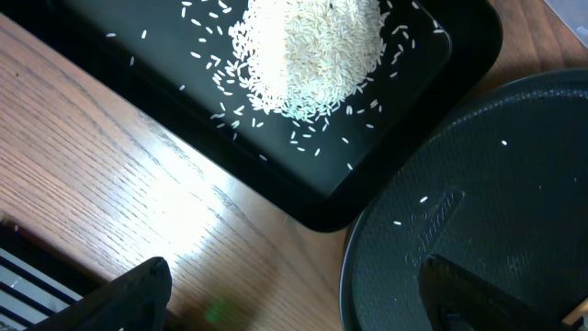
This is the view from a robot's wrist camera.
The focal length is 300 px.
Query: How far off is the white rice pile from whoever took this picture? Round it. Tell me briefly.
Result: Approximately 22cm.
